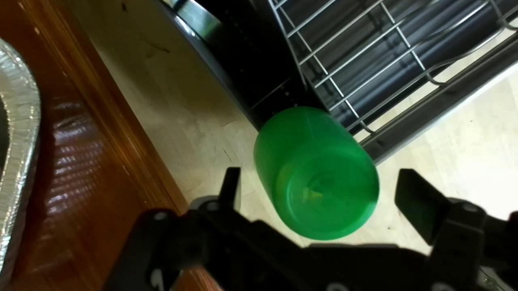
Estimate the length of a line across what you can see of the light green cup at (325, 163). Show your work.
Actual size ≈ 5.6 cm
Endpoints: (275, 207), (354, 140)
Apparent size = √((354 − 275)² + (207 − 140)²) = 104 px
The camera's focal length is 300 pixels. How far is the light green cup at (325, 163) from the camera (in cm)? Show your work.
Depth = focal length × actual size ÷ apparent size = 300 × 5.6 ÷ 104 = 16.2 cm
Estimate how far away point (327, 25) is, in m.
0.32
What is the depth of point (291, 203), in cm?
15.5
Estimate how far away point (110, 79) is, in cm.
24.9
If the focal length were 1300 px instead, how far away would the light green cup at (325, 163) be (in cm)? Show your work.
Depth = focal length × actual size ÷ apparent size = 1300 × 5.6 ÷ 104 = 70.0 cm
